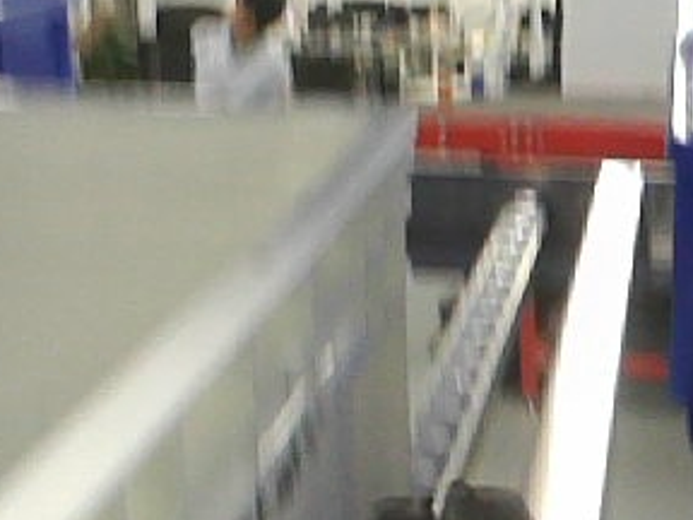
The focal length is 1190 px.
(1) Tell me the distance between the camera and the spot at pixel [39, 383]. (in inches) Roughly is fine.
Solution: 17
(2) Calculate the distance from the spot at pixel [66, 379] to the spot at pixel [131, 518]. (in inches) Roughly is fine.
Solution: 10
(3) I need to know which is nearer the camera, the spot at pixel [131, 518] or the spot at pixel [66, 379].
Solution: spot at pixel [131, 518]
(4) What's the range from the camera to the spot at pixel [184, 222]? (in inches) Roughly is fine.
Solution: 16
